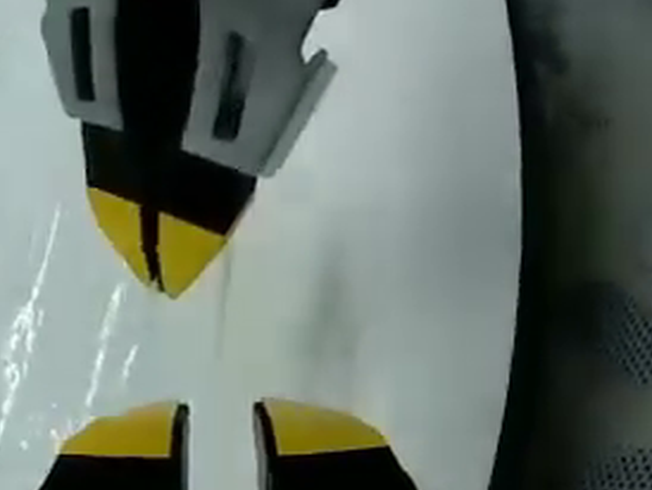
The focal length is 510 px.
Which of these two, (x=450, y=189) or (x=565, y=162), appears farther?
(x=450, y=189)

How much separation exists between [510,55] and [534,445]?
197 millimetres

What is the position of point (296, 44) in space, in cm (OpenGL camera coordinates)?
(-0.5, 4.4, -10.4)

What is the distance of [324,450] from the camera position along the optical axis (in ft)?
0.316

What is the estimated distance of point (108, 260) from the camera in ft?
0.954

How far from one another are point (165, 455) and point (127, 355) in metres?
0.188

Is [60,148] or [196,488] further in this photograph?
[60,148]

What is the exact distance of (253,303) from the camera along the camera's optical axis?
24.9 cm

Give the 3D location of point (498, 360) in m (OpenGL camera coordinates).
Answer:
(0.074, -0.049, -0.202)

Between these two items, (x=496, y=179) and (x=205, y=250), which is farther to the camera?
(x=496, y=179)

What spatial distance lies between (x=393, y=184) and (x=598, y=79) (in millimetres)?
113

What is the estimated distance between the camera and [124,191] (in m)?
0.149

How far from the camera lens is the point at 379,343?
0.222 metres

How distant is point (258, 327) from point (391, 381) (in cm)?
7.1

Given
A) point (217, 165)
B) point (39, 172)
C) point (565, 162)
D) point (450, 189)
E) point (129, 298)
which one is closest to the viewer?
point (217, 165)

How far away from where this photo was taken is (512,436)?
0.192 m

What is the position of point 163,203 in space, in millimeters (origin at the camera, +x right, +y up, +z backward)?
(-49, 12, -147)

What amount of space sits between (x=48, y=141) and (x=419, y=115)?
0.974ft

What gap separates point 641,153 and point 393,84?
15.2cm

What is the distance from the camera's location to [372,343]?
223 mm

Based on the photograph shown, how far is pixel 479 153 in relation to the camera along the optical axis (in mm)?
242

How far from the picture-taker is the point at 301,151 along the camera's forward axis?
27.7 cm

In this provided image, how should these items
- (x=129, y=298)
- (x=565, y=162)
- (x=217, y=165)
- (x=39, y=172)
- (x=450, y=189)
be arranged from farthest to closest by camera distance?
(x=39, y=172)
(x=129, y=298)
(x=450, y=189)
(x=565, y=162)
(x=217, y=165)
